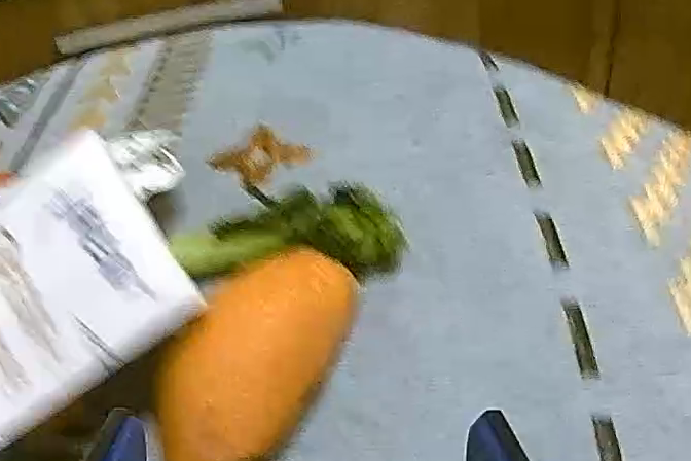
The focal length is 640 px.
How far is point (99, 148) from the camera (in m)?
0.154
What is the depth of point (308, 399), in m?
0.173
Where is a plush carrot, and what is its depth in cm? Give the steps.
Location: (237, 381)
Edges: (191, 326), (298, 418)
Size in pixels = sqrt((298 - 191)^2 + (418 - 326)^2) = 141 px
Physical size: about 3.5 cm
Distance = focal length * physical size / size in pixels = 640 * 3.5 / 141 = 15.9 cm
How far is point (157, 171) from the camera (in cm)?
21.4
